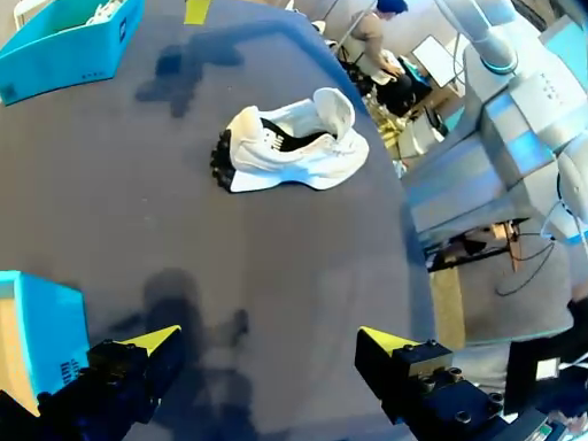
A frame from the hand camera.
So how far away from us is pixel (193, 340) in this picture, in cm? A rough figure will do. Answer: Pixel (193, 340) lies at roughly 25 cm from the camera.
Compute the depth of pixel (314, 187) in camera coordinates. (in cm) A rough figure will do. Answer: From the lens, pixel (314, 187) is about 42 cm away.
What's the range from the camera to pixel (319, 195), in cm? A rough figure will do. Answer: From where the picture was taken, pixel (319, 195) is about 42 cm away.
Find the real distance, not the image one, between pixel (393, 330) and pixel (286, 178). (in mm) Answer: The distance from pixel (393, 330) to pixel (286, 178) is 333 mm.
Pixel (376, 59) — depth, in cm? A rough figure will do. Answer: Seen from the camera, pixel (376, 59) lies at a depth of 162 cm.
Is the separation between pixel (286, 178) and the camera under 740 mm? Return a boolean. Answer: True
